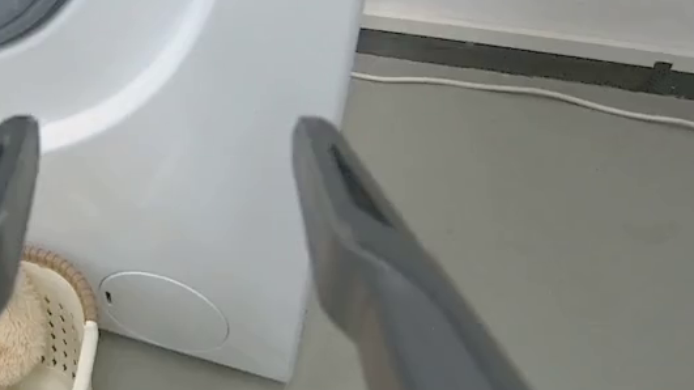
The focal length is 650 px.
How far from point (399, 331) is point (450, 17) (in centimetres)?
87.3

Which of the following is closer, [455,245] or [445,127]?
[455,245]

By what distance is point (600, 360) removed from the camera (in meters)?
0.69

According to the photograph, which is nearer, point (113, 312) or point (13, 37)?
point (13, 37)

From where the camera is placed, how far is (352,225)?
9.2 centimetres

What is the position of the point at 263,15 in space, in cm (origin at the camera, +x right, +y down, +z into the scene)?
(-3.9, -8.9, 31.4)

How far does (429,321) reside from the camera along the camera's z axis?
0.08 metres

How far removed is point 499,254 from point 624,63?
337 millimetres

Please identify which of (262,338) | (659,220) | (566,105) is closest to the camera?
(262,338)

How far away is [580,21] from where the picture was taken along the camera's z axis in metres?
0.89

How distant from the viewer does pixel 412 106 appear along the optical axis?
895 millimetres

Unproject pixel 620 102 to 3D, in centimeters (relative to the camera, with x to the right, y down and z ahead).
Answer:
(33.3, -12.2, 93.2)

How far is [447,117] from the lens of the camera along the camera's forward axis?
0.89m

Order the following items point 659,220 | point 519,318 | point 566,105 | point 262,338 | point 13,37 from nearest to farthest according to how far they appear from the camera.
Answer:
1. point 13,37
2. point 262,338
3. point 519,318
4. point 659,220
5. point 566,105

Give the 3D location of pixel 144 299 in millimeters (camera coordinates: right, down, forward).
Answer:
(-163, 87, 519)

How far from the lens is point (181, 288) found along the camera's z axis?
50.0cm

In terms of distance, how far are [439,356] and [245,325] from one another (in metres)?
0.46

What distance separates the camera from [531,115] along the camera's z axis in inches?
35.78

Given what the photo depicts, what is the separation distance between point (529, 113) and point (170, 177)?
0.61m

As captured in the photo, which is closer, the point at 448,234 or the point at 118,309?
the point at 118,309

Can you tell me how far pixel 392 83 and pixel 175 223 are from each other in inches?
21.34

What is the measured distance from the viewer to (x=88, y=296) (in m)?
0.46

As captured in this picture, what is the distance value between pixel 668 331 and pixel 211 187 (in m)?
0.50
